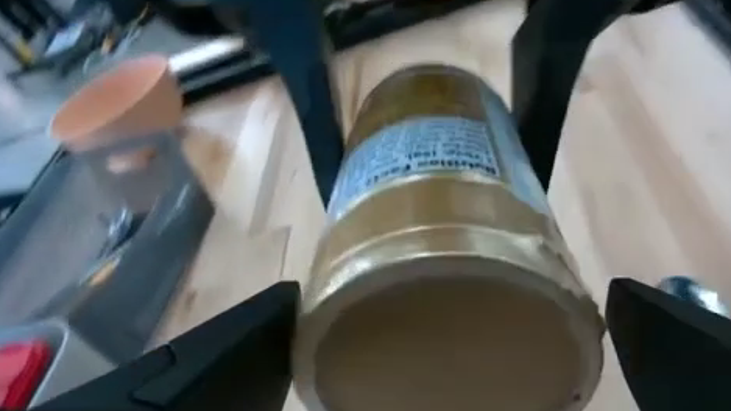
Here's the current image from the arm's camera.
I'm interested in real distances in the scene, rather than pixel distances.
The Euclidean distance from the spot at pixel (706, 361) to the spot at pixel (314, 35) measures 12.6 cm.
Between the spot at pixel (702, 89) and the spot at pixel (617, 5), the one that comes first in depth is the spot at pixel (617, 5).
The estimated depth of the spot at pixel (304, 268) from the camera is 38.6 cm.
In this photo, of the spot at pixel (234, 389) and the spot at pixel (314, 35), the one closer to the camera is the spot at pixel (234, 389).
